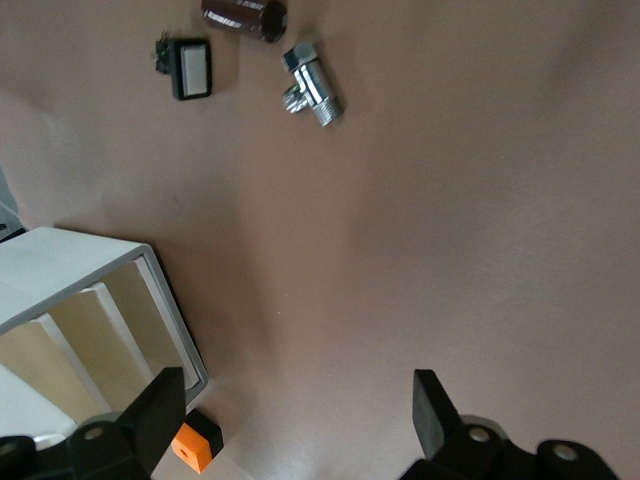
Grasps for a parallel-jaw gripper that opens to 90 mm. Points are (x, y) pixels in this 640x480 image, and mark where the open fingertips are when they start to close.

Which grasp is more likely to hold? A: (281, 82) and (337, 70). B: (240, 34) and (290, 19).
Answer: A

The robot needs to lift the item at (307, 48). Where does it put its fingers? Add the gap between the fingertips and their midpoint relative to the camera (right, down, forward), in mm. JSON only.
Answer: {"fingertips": [[274, 104], [350, 69]], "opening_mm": 79, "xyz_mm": [-11, -120, 299]}

